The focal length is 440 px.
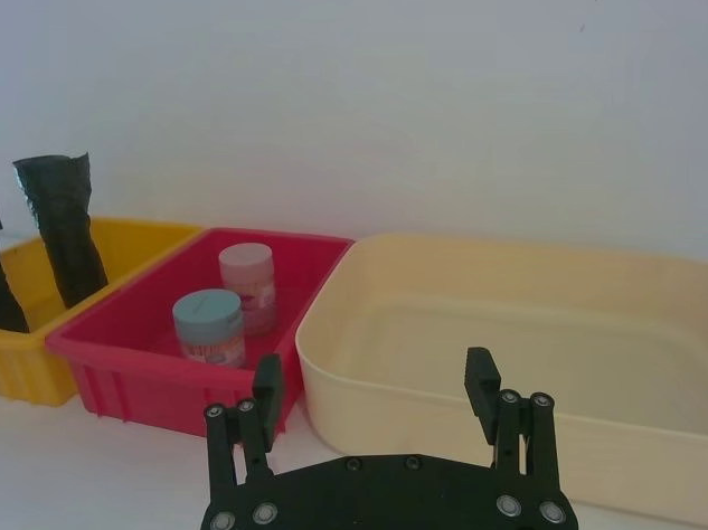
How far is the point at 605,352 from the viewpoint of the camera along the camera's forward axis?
0.411 meters

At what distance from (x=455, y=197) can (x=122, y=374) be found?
372 millimetres

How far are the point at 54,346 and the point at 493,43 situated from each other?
0.463 metres

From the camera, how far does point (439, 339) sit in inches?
17.02

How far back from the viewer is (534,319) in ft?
1.523

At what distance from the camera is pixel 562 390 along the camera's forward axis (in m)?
0.367

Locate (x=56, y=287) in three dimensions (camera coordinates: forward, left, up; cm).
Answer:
(51.1, 34.8, -2.7)

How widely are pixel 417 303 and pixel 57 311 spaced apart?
0.392m

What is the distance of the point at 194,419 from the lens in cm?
31.5

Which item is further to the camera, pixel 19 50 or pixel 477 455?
pixel 19 50

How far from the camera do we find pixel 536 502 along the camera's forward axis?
10.1 centimetres

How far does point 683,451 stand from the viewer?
22.5cm

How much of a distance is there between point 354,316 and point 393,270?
0.073 metres

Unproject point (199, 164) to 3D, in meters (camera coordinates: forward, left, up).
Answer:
(0.557, 0.195, 0.127)

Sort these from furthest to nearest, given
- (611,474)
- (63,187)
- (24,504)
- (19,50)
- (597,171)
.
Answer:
(19,50), (597,171), (63,187), (24,504), (611,474)

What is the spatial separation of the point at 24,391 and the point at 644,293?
56.9 centimetres

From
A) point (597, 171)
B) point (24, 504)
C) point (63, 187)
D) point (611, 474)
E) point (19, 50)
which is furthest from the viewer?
point (19, 50)

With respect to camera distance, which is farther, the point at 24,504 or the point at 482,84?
the point at 482,84

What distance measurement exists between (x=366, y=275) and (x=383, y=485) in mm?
371

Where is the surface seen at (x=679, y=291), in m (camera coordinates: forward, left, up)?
(0.431, -0.321, -0.026)

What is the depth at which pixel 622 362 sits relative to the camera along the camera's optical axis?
15.66 inches

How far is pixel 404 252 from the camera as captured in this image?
1.579 feet
